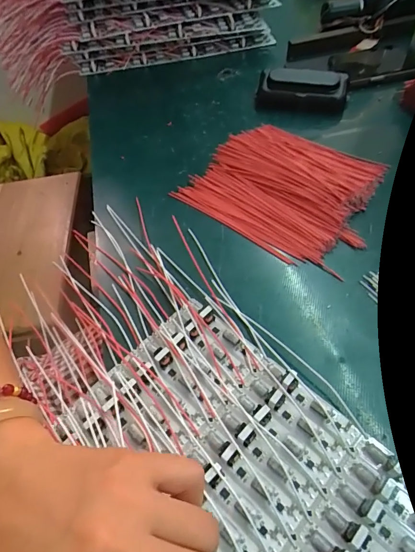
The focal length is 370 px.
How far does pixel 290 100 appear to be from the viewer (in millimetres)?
448

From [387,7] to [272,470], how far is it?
0.608 m

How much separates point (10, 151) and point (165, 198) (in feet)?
4.014

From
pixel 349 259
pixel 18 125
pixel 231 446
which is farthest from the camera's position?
pixel 18 125

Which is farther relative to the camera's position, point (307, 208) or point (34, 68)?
point (34, 68)

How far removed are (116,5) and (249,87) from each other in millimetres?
211

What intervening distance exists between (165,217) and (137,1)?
35.3cm

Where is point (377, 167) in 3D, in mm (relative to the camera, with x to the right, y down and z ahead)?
(167, -107, 369)

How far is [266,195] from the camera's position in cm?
35.5

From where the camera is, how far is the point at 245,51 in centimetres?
56.0

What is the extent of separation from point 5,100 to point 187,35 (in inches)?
40.86

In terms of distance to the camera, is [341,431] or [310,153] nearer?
[341,431]

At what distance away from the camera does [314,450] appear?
0.230 metres

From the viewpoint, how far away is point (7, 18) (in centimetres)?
55.3

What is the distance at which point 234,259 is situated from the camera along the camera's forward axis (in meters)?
0.323

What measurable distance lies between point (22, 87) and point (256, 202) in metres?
0.508

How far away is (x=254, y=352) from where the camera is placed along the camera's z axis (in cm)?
27.0

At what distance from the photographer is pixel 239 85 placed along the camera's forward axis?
0.510 metres

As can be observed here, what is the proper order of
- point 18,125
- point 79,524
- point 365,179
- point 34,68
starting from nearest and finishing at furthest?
1. point 79,524
2. point 365,179
3. point 34,68
4. point 18,125

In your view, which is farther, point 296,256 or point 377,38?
point 377,38

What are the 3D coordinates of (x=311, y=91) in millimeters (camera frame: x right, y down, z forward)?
(121, -216, 438)

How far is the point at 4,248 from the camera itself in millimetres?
653

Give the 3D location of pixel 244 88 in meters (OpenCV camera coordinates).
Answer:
(0.049, -0.253, 0.505)
